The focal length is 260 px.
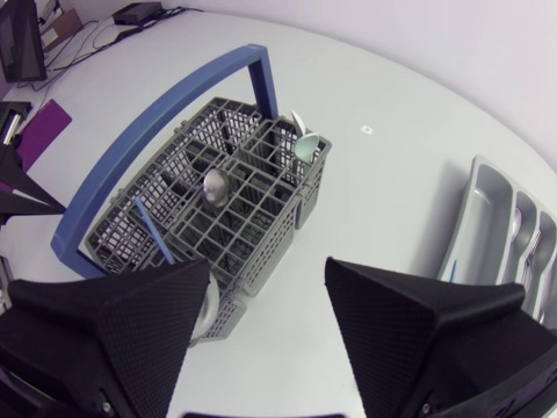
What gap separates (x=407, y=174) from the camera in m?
0.366

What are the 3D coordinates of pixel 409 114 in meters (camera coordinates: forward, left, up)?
(0.425, -0.244, 0.172)

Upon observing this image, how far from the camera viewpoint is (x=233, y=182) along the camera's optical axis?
0.226 metres

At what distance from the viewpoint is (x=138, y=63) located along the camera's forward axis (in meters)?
0.552

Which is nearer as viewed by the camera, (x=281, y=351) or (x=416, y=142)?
(x=281, y=351)

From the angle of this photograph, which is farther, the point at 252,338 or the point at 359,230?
the point at 359,230

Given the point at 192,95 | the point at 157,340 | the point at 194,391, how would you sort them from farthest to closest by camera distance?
the point at 194,391, the point at 192,95, the point at 157,340

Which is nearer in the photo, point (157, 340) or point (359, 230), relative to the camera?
point (157, 340)

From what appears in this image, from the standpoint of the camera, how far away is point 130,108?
0.463 m

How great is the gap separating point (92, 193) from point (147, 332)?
92 millimetres

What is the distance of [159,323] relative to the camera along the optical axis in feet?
0.226

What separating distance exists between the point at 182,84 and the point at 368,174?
0.967 feet

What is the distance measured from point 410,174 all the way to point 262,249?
0.905ft

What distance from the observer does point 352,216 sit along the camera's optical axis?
339 mm

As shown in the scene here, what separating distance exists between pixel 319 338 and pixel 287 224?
141mm

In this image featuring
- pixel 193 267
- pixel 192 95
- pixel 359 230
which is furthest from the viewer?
pixel 359 230

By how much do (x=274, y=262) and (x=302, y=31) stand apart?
0.595 metres

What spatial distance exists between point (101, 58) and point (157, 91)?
1.340ft

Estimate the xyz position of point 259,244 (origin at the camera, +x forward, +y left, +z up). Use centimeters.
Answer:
(20.2, 1.5, -2.7)

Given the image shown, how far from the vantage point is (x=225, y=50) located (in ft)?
1.772

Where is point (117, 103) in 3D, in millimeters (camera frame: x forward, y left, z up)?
(475, 358, 231)

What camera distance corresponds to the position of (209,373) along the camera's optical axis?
0.255 m

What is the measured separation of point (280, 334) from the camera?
27.6cm
